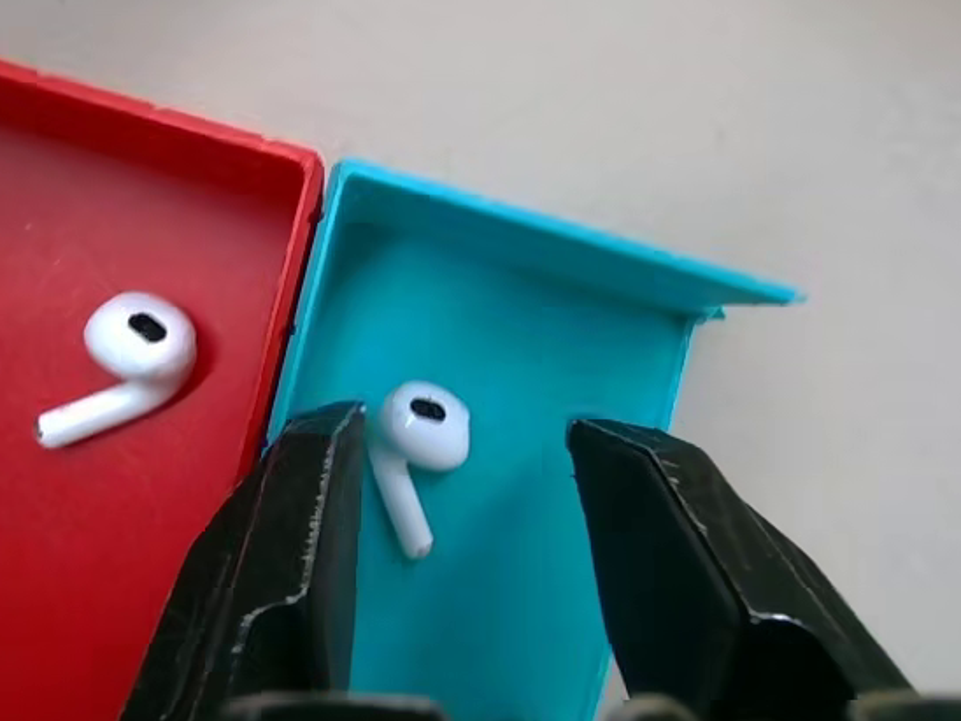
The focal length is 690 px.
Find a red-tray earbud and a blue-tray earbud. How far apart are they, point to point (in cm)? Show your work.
Red-tray earbud: at (128, 360), depth ≈ 10.6 cm
Blue-tray earbud: at (416, 439), depth ≈ 11.0 cm
Gap in the image plane ≈ 4.6 cm
Depth gap = 11.0 - 10.6 = 0.4 cm
Straight-line distance = √(gap in the image plane² + depth gap²) = √(4.6² + 0.4²) = 4.6 cm
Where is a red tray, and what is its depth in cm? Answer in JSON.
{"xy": [27, 548], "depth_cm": 11.6}
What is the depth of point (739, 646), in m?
0.062
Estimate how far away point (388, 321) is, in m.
0.116
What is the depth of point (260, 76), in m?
0.115
